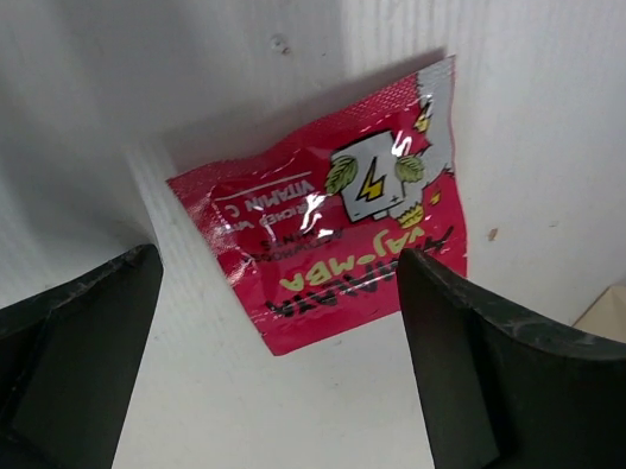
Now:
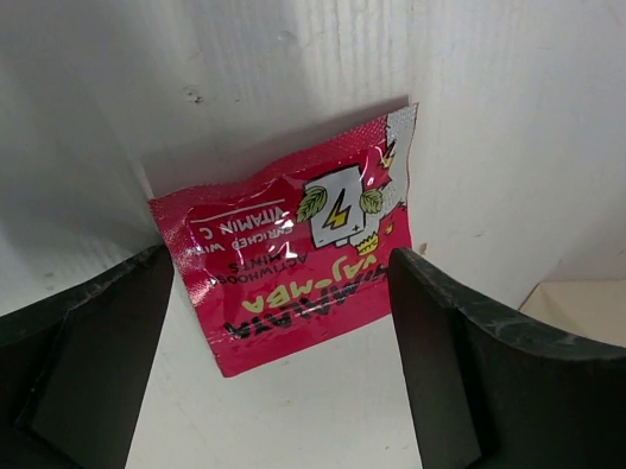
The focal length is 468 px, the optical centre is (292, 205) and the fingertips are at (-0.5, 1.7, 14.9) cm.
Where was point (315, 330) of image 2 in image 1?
[363, 309]
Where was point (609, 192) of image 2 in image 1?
out of view
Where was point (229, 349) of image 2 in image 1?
[275, 328]
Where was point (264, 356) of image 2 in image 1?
[312, 335]
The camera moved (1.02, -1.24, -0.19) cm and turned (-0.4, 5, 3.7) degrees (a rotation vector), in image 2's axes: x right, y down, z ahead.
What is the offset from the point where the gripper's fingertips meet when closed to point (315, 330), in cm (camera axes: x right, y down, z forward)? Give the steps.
Match in image 1: (363, 309)
Lens distortion: small
Corrected for the turn = (363, 309) rotated by (0.4, -5, -3.7) degrees = (328, 301)
Shift in y = 301 - 330 = -29 px
Pixels from centre = 301 - 205 = 96 px
Depth = (focal length * move down - pixels from centre * move ahead) / shift = (468 * (-1.24) - 96 * (-0.19)) / (-29) = (-580.32 - (-18.24)) / (-29) = -562.08 / (-29) = 19.4 cm
Right of the camera = (x - centre x) * depth / focal length = (315 - 292) * 19.4 / 468 = 1.0 cm
Down from the camera = (y - centre y) * depth / focal length = (330 - 205) * 19.4 / 468 = 5.2 cm
From the fingertips = (right, down, depth) - fingertips = (1.0, 5.2, 19.4) - (-0.5, 1.7, 14.9) = (1.5, 3.5, 4.5) cm
Would closing now pinch that exact spot? no
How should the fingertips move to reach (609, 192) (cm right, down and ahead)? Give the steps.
Match in image 1: out of view, so can't triangulate
Depth by eye ~ 22.7 cm
Right of the camera ~ 15.6 cm
Down from the camera ~ -0.6 cm
From the fingertips = (right, down, depth) - fingertips = (15.6, -0.6, 22.7) - (-0.5, 1.7, 14.9) = (16.1, -2.3, 7.8) cm
Would closing now pinch that exact spot? no
